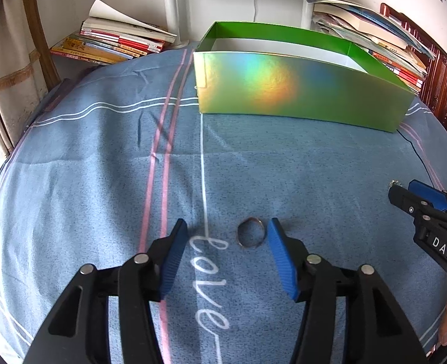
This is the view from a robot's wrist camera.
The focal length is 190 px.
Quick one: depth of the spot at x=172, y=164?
Somewhere near 6.4 in.
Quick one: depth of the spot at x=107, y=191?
Somewhere near 5.8 in.
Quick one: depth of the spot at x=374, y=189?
Somewhere near 5.6 in.
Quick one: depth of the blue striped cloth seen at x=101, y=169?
Somewhere near 6.3 in.
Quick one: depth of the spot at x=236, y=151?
Somewhere near 6.7 in.
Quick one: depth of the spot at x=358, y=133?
Somewhere near 7.3 in.
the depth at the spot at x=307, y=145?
Around 6.8 in.
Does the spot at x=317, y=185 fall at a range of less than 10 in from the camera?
Yes
